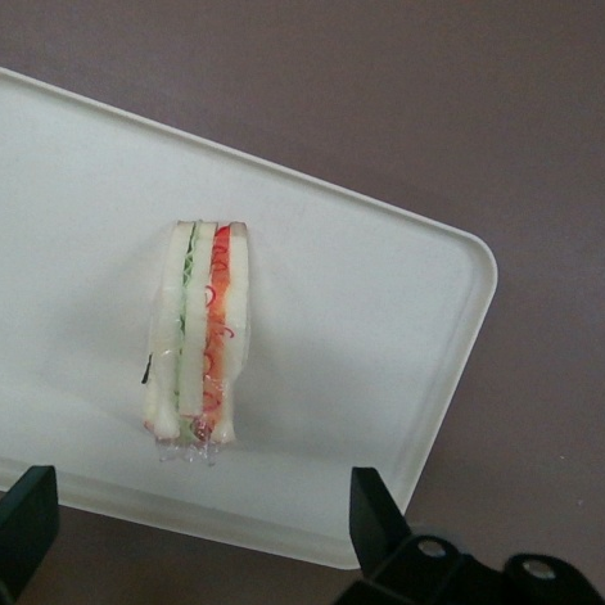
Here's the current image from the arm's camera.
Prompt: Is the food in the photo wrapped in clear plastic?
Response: Yes, it is wrapped in clear plastic.

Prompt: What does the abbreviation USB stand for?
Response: Universal Serial Bus

Prompt: Along the gripper's pointing direction, how far is the fingertip plane from the tray at (23, 257), in centimetres? Return JSON.
Response: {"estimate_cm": 17.1}

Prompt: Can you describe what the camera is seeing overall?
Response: A wrapped sandwich with white bread and layers of green and orange-red filling sits on a white tray with rounded corners. The tray rests on a plain brownish surface. Two black gripper fingers show at the bottom edge of the view.

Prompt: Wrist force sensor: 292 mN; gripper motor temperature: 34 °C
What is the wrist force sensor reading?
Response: The wrist force sensor reads 292 mN.

Prompt: How far laterally do the gripper fingers have to travel to be aligned with the tray at (23, 257), in centimetres? Return JSON. Positive means right.
Response: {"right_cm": -13.0}

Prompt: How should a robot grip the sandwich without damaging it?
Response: It should close on the sides slowly and with light force, so that the soft bread isn't squashed.

